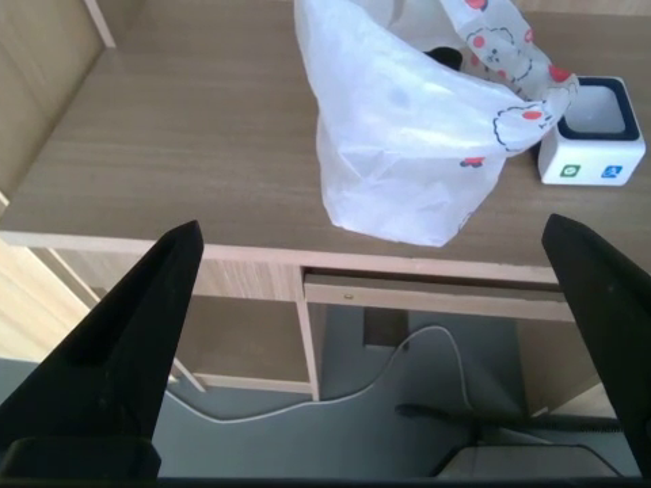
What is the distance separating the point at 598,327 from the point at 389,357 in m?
1.056

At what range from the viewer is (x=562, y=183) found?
19.67 inches

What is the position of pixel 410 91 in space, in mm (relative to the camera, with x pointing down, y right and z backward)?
(-113, 62, -337)

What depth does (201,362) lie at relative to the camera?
990 mm

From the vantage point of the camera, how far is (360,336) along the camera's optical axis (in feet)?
3.776

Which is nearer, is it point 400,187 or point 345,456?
point 400,187

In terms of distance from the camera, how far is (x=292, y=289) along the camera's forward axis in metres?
0.557

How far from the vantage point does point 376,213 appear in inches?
16.67

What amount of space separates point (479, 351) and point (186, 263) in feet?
3.695

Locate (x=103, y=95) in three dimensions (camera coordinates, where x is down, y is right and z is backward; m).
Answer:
(-0.194, -0.292, -0.593)

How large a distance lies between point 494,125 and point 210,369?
82.2cm

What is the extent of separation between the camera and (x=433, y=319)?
1.185 metres

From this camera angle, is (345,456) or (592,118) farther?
(345,456)

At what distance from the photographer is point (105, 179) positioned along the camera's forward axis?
0.509 meters

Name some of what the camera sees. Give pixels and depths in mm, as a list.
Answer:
- shopping bag [411, 136]: 362 mm

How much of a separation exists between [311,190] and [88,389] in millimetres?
433

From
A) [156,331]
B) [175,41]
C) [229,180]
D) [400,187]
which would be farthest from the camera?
[175,41]

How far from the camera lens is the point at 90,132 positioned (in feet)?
1.815
